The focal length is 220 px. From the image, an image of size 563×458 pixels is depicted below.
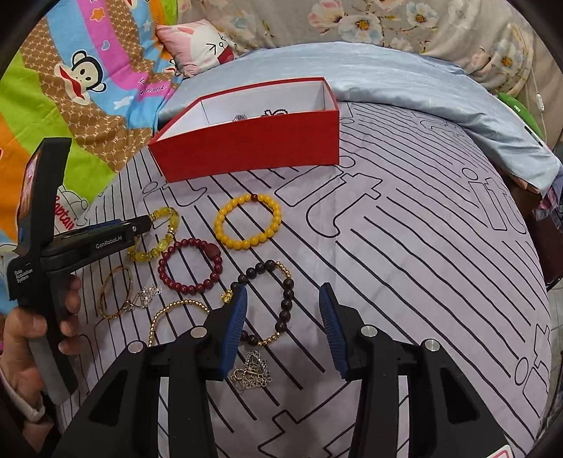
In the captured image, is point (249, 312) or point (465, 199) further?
point (465, 199)

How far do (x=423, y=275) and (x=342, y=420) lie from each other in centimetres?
11.9

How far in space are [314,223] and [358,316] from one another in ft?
0.359

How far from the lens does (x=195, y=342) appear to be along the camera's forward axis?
0.225ft

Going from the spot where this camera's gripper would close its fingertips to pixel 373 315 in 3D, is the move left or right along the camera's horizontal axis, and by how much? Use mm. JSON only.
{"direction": "right", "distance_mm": 61}

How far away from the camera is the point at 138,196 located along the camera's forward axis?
26.0cm

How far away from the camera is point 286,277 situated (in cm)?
15.8

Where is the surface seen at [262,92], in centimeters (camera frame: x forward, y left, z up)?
(30.7, 3.4, 24.1)

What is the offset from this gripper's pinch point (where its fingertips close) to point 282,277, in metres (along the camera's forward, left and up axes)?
(0.034, 0.001, 0.006)

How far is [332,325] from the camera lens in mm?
87

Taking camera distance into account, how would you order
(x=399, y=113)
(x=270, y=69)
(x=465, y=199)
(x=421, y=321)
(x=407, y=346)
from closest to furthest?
1. (x=407, y=346)
2. (x=421, y=321)
3. (x=465, y=199)
4. (x=399, y=113)
5. (x=270, y=69)

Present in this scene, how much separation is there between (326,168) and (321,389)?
0.209 metres

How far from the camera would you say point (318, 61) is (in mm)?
526

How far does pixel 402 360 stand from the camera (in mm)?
63

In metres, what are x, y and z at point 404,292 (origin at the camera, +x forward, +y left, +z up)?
(0.138, -0.088, -0.040)

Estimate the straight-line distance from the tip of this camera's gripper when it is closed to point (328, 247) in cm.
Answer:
6.1

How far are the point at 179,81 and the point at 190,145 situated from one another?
706 millimetres

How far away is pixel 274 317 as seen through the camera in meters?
0.145

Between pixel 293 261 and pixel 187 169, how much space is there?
0.590 feet

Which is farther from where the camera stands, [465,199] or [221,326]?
[465,199]

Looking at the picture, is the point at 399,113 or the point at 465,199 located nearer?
the point at 465,199

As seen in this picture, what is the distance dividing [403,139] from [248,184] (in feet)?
0.732

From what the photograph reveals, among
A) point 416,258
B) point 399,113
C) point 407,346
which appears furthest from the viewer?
point 399,113

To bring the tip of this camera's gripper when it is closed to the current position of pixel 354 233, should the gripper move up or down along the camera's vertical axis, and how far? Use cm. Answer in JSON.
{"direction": "up", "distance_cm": 3.9}

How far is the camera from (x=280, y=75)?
42.5 cm

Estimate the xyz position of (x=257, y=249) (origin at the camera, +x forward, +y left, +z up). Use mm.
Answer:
(181, 21, -10)

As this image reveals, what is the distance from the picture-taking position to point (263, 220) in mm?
198
